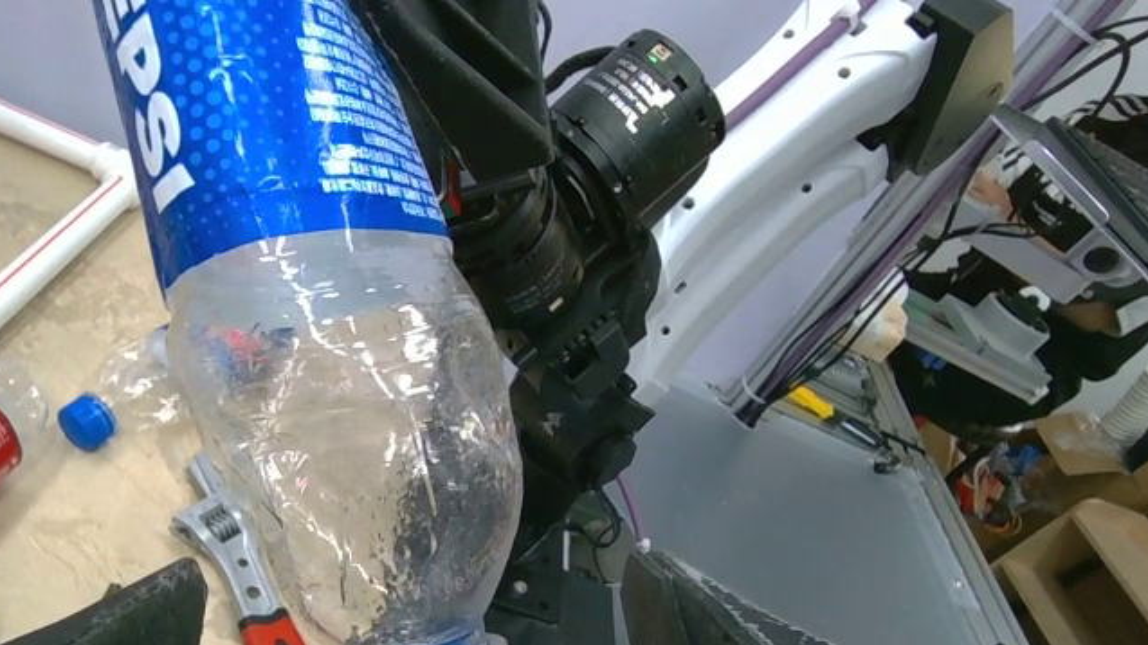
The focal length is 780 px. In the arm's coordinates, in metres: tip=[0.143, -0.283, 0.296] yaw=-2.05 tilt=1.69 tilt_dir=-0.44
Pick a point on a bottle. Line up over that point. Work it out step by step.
Bottle: at (336, 364)
Where the gripper would land: (427, 564)
Gap right in the image ≈ -0.028 m
Gap up in the image ≈ 0.004 m
Image right, in the arm's axes = (cos(yaw), sin(yaw)) = (cos(-2.05), sin(-2.05)) = (-0.461, -0.887)
Image up, in the arm's axes = (-sin(yaw), cos(yaw)) = (0.887, -0.461)
Move = gap right × image right + gap up × image up = -0.028 × (-0.461, -0.887) + 0.004 × (0.887, -0.461) = (0.016, 0.023) m
New position = tip + move = (0.143, -0.283) + (0.016, 0.023) = (0.159, -0.260) m
Length of the move = √(0.016² + 0.023²) = 0.028 m
Lined up to begin with (within 0.02 m)? 0.028 ≥ 0.02, so no
